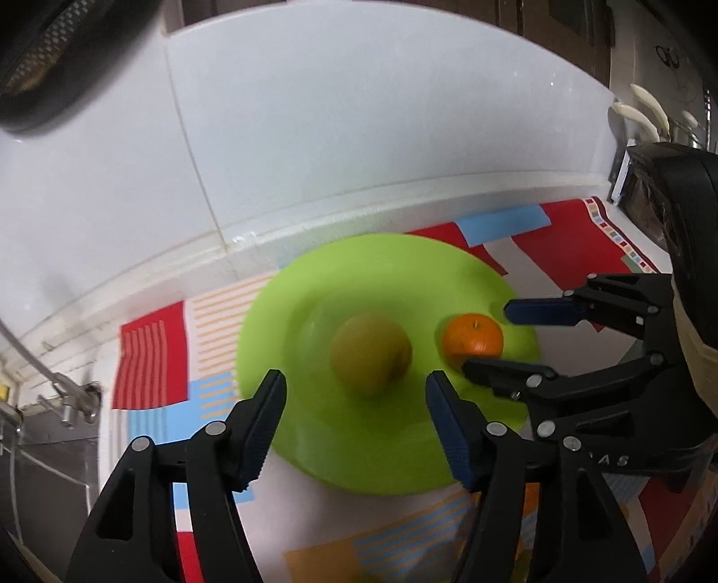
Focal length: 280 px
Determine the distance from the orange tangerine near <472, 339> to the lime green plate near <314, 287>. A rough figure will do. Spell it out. thirteen centimetres
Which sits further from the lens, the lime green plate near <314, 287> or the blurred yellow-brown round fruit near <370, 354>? the lime green plate
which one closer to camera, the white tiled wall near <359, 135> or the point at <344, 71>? the point at <344, 71>
